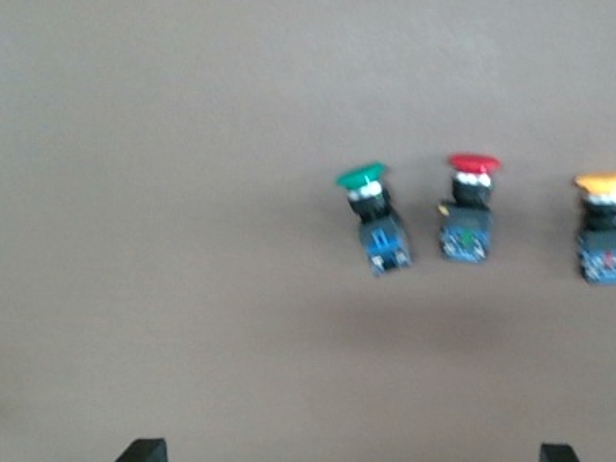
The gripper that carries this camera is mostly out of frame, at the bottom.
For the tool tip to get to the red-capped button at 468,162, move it 6.2 cm right, 7.3 cm up and 30.8 cm forward.
